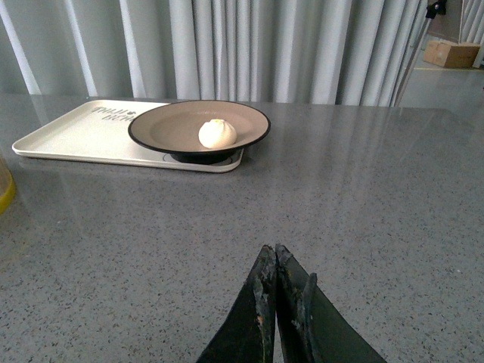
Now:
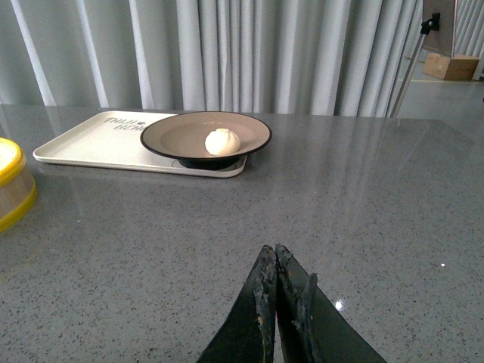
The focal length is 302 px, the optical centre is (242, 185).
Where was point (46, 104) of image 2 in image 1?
[31, 93]
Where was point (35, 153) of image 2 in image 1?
[14, 146]
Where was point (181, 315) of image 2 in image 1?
[170, 333]
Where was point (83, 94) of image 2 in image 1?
[70, 82]
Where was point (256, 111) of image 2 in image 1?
[254, 100]
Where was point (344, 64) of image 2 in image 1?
[347, 50]
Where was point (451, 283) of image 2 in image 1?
[469, 292]
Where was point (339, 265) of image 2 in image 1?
[346, 272]
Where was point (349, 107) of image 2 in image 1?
[351, 95]
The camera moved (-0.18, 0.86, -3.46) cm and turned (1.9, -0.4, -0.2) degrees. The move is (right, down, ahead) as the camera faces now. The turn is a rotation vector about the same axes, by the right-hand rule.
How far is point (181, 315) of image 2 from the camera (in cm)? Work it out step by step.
In image 1: (170, 333)
Lens distortion: small
Corrected for the turn = (170, 333) rotated by (-1.9, 0.4, 0.2) degrees = (170, 345)
Shift in y = 345 - 315 = 30 px
Pixels from centre = 345 - 185 = 160 px
Depth = (focal length × move down - pixels from centre × move ahead) / shift = (302 × 0.86 - 160 × (-3.46)) / 30 = (259.72 - (-553.6)) / 30 = 813.32 / 30 = 27.1 cm
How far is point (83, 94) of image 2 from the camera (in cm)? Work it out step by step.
In image 1: (70, 82)
Lens distortion: small
Corrected for the turn = (70, 82) rotated by (-1.9, 0.4, 0.2) degrees = (75, 93)
Shift in x = 75 - 83 = -8 px, too small to triangulate
Depth by eye ≈ 83.2 cm
